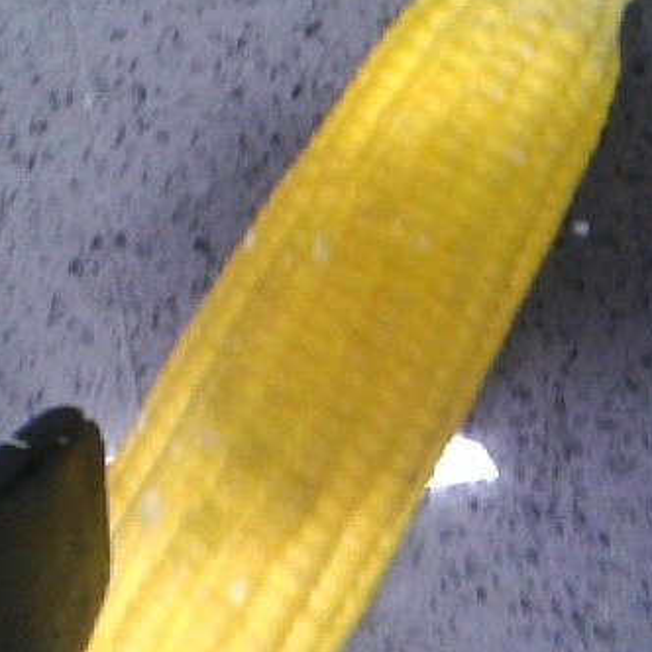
how far from the cob at (383, 287) are the gripper tips right now
Measure in centimeters. Measured at the fingertips, my distance to the cob at (383, 287) is 3.9 centimeters.
